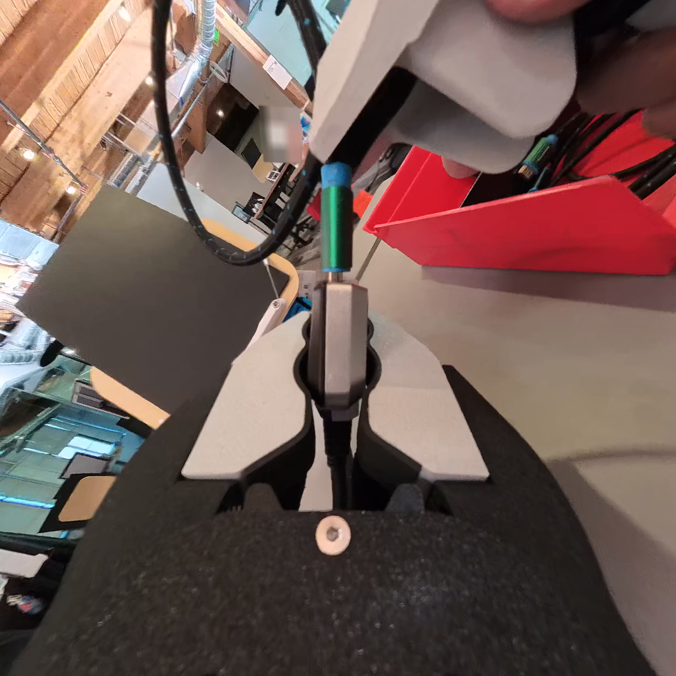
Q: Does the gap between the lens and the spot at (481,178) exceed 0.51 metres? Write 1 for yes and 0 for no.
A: 0
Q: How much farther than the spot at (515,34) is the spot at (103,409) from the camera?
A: It's 1.584 metres deeper.
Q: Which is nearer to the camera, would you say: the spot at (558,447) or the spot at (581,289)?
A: Going with the spot at (558,447).
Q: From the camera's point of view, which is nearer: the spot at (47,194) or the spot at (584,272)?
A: I'd say the spot at (584,272).
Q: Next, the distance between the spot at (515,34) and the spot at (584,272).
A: Approximately 0.225 metres.
